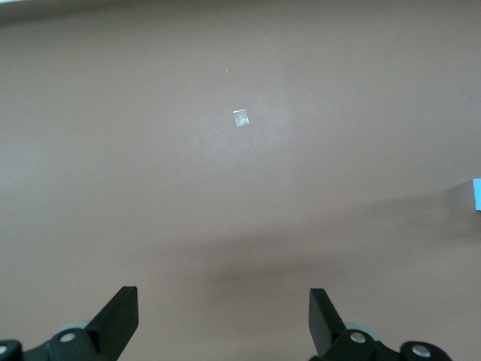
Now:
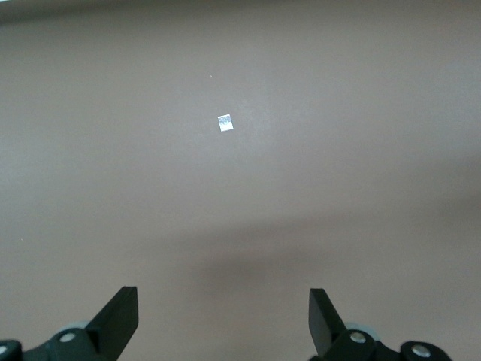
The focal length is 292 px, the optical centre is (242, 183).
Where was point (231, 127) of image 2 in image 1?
[247, 122]
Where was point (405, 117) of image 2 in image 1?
[427, 110]
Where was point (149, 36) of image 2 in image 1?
[164, 31]
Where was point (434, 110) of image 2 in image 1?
[457, 103]
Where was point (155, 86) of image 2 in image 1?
[170, 81]
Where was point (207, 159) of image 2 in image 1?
[223, 155]
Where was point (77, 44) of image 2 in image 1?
[92, 40]
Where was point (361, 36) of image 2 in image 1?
[380, 27]
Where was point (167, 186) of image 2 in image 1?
[182, 183]
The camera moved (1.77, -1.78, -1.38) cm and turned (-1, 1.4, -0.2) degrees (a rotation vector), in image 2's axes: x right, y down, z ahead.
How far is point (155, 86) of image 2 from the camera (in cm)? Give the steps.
In image 1: (170, 81)
Lens distortion: small
With the camera's turn undone = (170, 81) rotated by (1, -1.4, 0.2) degrees = (162, 74)
Parallax in y = 74 - 86 = -12 px
Pixels from centre = 74 - 183 = -109 px
Depth = (focal length · move down - pixels from centre · move ahead) / parallax = (292 · (-1.78) - (-109) · (-1.38)) / (-12) = (-519.76 - 150.42) / (-12) = -670.18 / (-12) = 55.8 cm
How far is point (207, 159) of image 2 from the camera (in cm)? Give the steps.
In image 1: (223, 155)
Lens distortion: small
With the camera's turn undone = (223, 155) rotated by (1, -1.4, 0.2) degrees = (216, 150)
Parallax in x = 216 - 207 = 9 px, too small to triangulate
Depth ≈ 57.5 cm
